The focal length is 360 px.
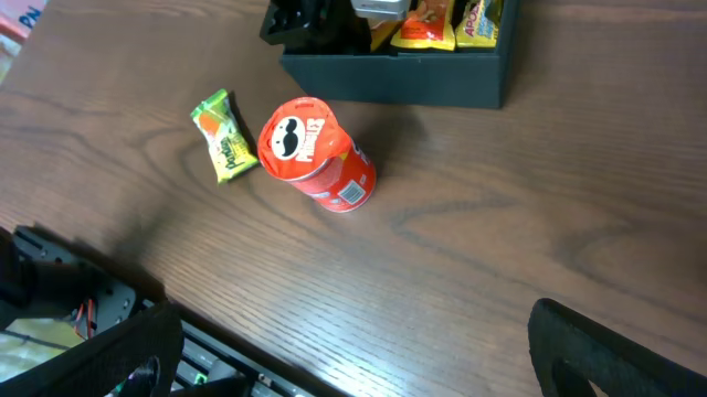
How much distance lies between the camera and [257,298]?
36.3 centimetres

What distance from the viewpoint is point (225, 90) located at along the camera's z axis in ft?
1.53

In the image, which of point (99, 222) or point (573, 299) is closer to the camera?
point (573, 299)

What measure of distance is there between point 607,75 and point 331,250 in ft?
0.94

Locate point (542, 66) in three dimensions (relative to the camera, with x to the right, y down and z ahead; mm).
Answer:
(177, -120, 326)

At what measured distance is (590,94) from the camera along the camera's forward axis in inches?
11.96

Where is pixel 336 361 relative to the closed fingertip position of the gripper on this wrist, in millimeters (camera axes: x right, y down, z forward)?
(-12, 111, 221)

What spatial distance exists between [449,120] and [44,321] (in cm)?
47.5

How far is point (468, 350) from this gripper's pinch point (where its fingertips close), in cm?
22.5

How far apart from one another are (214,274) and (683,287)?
406 millimetres

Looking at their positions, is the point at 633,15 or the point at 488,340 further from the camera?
the point at 633,15

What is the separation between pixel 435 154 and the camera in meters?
0.34

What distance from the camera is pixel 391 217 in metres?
0.34

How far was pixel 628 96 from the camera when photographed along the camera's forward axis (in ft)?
0.96

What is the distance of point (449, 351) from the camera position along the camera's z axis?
0.29 m

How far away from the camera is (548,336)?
0.281 feet

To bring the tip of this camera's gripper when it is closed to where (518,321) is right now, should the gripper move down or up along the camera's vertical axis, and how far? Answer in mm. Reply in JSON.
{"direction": "down", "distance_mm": 61}

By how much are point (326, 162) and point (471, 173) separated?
13.8 cm

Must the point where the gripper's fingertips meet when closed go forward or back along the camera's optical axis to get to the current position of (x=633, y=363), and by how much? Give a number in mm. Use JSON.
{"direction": "back", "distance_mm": 33}

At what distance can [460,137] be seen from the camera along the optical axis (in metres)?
0.34

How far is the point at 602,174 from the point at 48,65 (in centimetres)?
90.2

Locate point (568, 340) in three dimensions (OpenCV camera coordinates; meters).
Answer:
(0.048, 0.032, 0.078)

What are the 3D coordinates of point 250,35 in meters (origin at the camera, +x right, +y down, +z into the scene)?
(-0.136, -0.220, 0.487)

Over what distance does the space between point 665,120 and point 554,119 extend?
3.04 inches

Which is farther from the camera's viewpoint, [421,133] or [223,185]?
[223,185]

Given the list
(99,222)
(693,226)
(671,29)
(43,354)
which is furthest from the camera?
(99,222)

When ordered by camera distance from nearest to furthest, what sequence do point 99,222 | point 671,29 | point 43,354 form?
1. point 671,29
2. point 43,354
3. point 99,222
